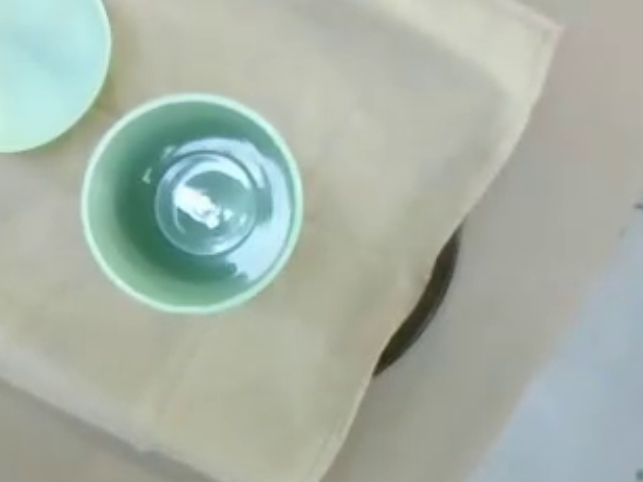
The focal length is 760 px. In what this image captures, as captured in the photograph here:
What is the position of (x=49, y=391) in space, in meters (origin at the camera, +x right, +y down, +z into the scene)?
(-0.170, 0.091, 0.445)

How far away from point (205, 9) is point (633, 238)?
1.207m

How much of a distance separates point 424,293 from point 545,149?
125 millimetres

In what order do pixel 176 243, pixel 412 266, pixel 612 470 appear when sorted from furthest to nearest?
pixel 612 470 > pixel 412 266 > pixel 176 243

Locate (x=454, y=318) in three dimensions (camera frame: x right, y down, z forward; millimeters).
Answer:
(85, 48, 477)

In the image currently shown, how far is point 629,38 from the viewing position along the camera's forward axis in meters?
0.478

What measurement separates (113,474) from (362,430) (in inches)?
6.48

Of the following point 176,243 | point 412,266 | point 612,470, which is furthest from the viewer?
point 612,470

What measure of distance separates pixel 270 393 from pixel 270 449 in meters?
0.036

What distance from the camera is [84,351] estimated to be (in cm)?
43.1

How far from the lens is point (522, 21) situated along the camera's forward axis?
469mm

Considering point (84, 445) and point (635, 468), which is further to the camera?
point (635, 468)

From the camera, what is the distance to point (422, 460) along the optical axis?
0.482 m

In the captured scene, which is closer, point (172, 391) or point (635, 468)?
point (172, 391)

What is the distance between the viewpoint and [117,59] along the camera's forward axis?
430 mm

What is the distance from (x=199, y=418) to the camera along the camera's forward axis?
1.458 feet

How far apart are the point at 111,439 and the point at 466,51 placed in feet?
1.092

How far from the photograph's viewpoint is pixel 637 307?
142.9 centimetres

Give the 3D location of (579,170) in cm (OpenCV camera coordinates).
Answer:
(16.9, -5.0, 48.0)

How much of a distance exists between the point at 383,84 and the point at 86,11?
17.8 centimetres

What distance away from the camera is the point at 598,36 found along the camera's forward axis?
0.476 m

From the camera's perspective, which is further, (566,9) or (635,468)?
(635,468)

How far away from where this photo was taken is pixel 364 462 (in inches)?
18.81
